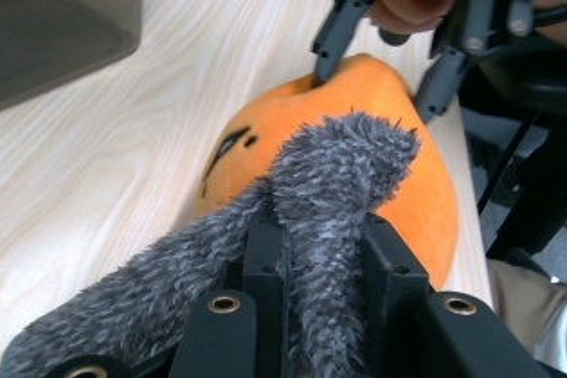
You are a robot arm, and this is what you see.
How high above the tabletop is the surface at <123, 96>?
0.000 m
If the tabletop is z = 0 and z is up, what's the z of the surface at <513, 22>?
0.128 m
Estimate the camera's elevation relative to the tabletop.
0.188 m
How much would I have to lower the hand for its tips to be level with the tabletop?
0.097 m
